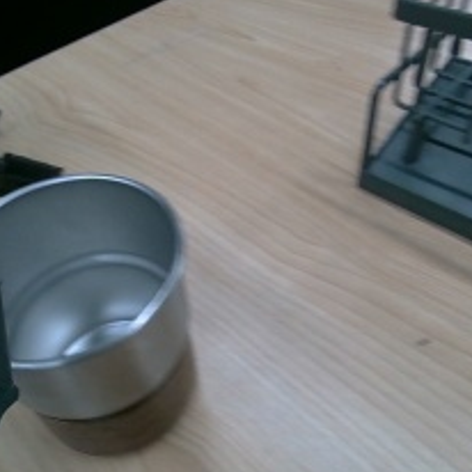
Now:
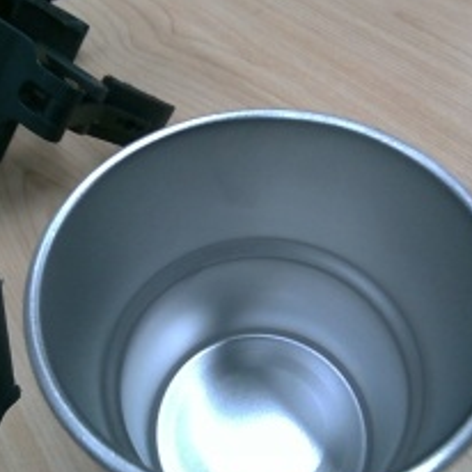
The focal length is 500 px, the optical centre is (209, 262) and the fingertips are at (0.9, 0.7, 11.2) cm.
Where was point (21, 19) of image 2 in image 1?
out of view
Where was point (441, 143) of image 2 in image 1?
[261, 175]
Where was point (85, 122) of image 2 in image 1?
out of view
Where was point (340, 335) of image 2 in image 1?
[161, 313]
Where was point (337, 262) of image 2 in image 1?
[150, 263]
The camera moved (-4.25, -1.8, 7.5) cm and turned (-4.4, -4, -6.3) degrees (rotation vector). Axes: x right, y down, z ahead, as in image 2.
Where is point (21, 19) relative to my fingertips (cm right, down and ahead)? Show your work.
Same point in image 1: out of view, so can't triangulate
Depth ~ 23.1 cm
Right of the camera ~ -8.8 cm
Down from the camera ~ -11.4 cm
From the fingertips = (right, down, depth) - fingertips = (-8.8, -11.4, 23.1) - (0.9, 0.7, 11.2) = (-9.7, -12.1, 11.9) cm
Would closing now pinch that exact spot? no
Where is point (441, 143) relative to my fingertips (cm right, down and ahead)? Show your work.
Same point in image 1: (261, 175)
Lens distortion: small
Corrected for the turn = (261, 175) rotated by (4.4, 4, 6.3) degrees = (309, 142)
Disparity in x = 309 - 441 = -132 px
Pixels from centre = 309 - 209 = 100 px
Depth = (focal length * move right - pixels from centre * move ahead) / disparity = (500 * (-4.25) - 100 * 7.5) / (-132) = (-2125 - 750) / (-132) = -2875 / (-132) = 21.8 cm
Right of the camera = (x - centre x) * depth / focal length = (441 - 209) * 21.8 / 500 = 10.1 cm
Down from the camera = (y - centre y) * depth / focal length = (143 - 262) * 21.8 / 500 = -5.2 cm
From the fingertips = (right, down, depth) - fingertips = (10.1, -5.2, 21.8) - (0.9, 0.7, 11.2) = (9.2, -5.9, 10.6) cm
Would closing now pinch that exact spot? no
